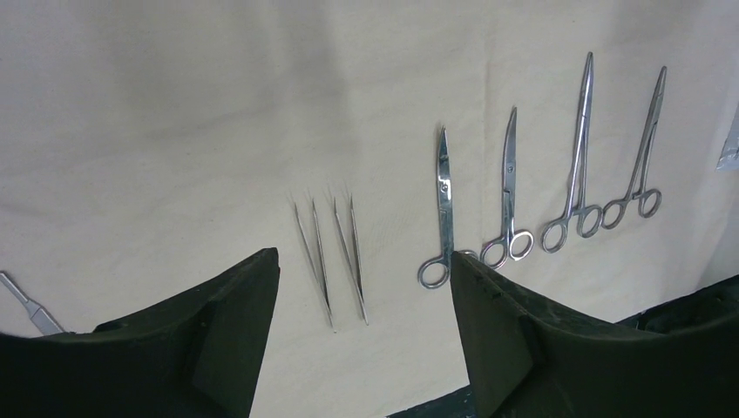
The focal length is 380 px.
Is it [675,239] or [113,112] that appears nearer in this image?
[113,112]

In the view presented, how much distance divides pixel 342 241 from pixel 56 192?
16.6 cm

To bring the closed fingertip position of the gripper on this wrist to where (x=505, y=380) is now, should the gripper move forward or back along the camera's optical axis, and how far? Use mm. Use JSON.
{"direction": "back", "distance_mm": 61}

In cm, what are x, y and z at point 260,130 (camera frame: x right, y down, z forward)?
(-6.3, -4.7, 21.7)

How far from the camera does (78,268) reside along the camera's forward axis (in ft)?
0.721

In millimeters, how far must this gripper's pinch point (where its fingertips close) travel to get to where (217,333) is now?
70

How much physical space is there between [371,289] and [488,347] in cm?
19.6

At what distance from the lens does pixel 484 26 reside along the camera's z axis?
0.230 m

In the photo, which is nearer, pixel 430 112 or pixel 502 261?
pixel 430 112

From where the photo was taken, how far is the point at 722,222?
0.398 meters

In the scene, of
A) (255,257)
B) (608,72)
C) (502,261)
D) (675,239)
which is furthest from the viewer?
(675,239)

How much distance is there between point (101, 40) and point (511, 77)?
23.5 cm

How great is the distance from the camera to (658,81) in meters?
0.288

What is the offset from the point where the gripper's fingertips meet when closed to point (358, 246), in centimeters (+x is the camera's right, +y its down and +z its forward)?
(-0.5, 0.7, 12.3)

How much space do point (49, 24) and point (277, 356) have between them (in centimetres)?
24.6

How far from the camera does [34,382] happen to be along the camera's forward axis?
0.044 meters

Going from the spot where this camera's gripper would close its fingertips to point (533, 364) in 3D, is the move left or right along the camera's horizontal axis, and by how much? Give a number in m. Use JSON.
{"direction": "right", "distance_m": 0.035}

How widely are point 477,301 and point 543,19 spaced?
8.37 inches

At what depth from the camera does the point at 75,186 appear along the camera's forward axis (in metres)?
0.201

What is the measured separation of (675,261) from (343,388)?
377mm

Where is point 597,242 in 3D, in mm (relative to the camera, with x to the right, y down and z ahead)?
(214, 29, 350)

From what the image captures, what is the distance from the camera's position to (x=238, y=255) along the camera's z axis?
0.810ft

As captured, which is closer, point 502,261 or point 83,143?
point 83,143

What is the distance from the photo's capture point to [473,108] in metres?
0.252

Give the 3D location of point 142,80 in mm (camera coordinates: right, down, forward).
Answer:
(-115, -66, 189)

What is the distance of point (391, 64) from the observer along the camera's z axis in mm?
223

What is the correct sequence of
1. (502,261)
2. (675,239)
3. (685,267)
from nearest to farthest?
(502,261)
(675,239)
(685,267)
